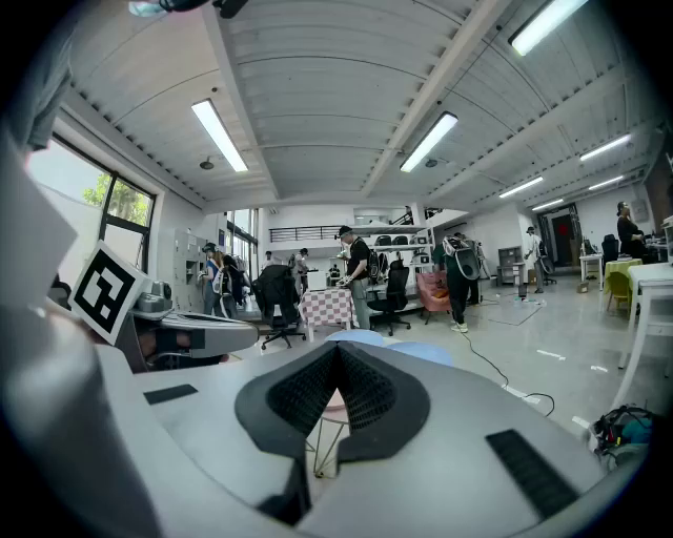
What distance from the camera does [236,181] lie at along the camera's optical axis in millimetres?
2567

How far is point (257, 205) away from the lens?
319.0 centimetres

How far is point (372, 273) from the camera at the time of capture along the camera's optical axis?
2.195 meters

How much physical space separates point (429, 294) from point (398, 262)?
0.760m

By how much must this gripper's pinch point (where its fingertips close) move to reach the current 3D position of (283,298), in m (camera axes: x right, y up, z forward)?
(-0.700, -0.399, 1.839)

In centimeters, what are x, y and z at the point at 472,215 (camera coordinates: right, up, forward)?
(467.2, 166.6, 449.9)

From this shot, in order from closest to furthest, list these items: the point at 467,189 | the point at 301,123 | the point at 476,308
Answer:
the point at 301,123 < the point at 476,308 < the point at 467,189

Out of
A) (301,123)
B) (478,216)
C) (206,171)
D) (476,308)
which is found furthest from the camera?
(478,216)

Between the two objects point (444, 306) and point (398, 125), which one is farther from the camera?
point (444, 306)

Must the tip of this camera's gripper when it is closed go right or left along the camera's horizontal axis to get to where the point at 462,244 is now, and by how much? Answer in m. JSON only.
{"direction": "right", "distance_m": 1.746}

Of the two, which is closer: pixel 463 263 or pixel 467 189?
pixel 463 263

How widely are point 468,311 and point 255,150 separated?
4336 millimetres

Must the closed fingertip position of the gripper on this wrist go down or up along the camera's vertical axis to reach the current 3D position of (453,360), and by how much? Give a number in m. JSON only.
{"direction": "down", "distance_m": 0.908}

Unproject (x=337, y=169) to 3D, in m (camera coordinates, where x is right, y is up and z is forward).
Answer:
(-0.035, 1.727, 2.687)

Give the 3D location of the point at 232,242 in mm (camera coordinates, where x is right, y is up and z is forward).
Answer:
(-3311, 668, 4438)

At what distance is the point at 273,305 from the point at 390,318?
5.863 feet

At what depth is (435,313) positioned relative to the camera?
2732 mm

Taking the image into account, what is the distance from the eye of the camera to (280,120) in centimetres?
148.9

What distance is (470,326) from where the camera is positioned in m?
1.859

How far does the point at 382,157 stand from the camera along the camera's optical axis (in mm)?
2297

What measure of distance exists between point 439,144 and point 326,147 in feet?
5.865

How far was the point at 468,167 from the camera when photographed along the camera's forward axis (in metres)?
2.398

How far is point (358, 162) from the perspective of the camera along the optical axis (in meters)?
2.511

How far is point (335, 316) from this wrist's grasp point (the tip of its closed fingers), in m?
1.970

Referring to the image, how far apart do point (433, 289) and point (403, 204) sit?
2.265 m

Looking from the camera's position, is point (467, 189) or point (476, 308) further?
point (467, 189)

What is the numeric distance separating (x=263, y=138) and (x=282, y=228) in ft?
11.502
